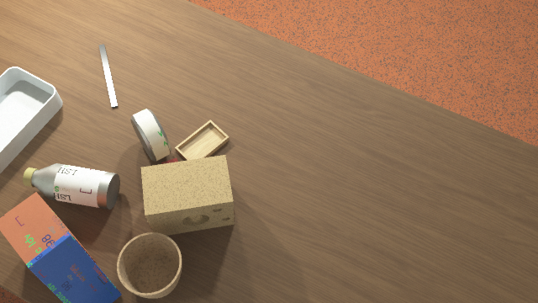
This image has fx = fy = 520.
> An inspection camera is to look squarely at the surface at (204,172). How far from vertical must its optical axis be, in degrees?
0
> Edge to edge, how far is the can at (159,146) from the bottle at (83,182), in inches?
2.3
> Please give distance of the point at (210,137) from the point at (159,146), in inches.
4.3
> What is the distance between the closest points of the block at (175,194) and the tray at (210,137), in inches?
1.3
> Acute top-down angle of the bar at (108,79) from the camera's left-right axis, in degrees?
72
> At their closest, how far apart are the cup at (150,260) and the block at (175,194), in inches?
0.7
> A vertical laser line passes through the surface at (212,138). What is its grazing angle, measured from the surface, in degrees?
90
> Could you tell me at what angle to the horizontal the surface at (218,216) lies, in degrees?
90
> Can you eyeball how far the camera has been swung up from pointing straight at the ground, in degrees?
29
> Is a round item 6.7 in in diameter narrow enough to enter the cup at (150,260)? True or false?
False
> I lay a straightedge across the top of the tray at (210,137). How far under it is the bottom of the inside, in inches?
0.3
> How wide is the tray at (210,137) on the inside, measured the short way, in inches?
1.7
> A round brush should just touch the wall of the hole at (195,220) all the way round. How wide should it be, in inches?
1.7
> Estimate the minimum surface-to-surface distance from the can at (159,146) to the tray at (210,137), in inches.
0.4
